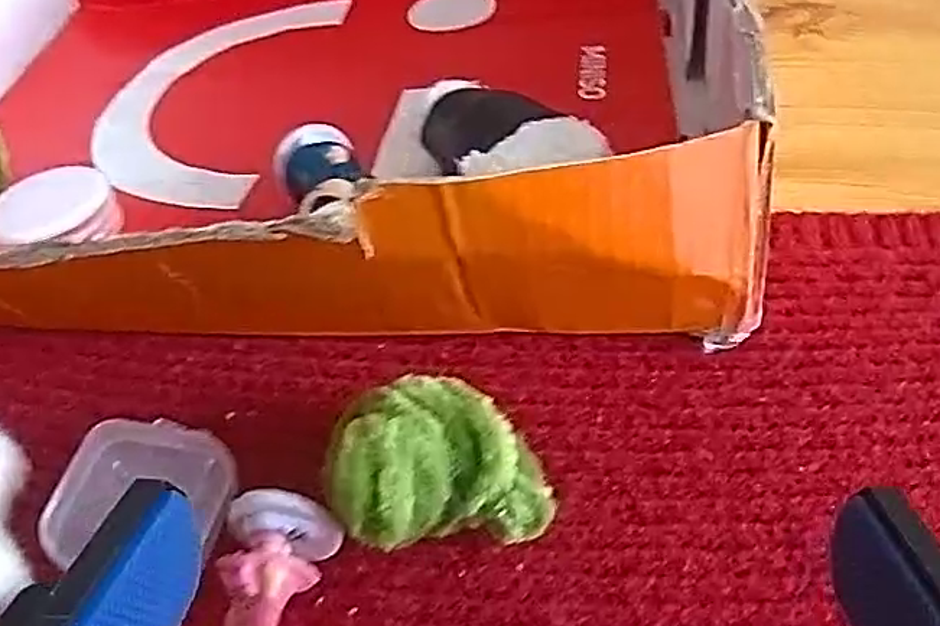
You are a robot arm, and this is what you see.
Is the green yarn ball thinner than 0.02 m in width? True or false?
false

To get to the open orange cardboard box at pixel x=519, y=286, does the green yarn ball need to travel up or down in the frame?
up

